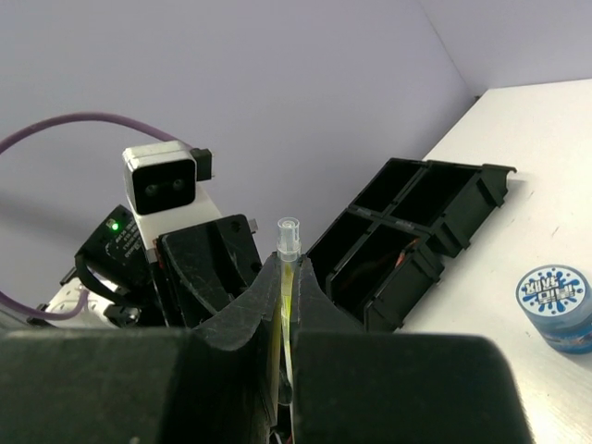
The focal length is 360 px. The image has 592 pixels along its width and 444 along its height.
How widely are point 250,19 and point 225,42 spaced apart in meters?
0.064

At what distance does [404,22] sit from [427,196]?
16.12 inches

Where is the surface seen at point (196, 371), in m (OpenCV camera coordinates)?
(-0.011, 0.016, 0.037)

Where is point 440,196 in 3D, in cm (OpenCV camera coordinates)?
(24.7, -4.1, 65.4)

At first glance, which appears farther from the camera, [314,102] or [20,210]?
[314,102]

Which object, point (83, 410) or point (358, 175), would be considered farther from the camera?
point (358, 175)

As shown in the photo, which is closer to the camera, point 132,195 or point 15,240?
point 132,195

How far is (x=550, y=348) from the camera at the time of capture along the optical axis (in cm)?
38.7

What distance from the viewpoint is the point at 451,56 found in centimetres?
83.6

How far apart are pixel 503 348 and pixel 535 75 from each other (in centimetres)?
57.0

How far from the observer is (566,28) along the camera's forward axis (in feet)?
1.952

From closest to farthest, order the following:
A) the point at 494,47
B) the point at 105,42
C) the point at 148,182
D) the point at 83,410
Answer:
the point at 83,410
the point at 148,182
the point at 105,42
the point at 494,47

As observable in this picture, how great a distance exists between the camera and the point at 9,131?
585 mm

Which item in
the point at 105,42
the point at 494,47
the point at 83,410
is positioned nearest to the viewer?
the point at 83,410

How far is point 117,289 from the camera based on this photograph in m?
0.310

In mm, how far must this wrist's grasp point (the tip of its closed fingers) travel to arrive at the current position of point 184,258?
100

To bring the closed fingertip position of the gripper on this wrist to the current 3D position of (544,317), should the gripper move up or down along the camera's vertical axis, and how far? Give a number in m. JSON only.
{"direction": "down", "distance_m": 0.076}

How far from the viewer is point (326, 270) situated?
28.89 inches

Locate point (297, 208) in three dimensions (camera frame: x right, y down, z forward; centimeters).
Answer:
(-1.5, -2.4, 79.5)

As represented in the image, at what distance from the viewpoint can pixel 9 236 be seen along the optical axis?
0.618m

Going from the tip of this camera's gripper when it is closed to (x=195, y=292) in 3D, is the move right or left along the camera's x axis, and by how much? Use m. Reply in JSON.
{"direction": "left", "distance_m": 0.058}

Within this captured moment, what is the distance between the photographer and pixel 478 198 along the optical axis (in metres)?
0.549

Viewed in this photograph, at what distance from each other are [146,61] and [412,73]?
1.816 ft

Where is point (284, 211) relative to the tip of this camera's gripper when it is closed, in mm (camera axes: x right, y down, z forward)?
(-37, -36, 638)

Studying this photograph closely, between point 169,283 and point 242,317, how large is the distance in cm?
16.6

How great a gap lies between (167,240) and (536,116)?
69.8cm

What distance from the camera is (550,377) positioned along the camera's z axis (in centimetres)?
36.8
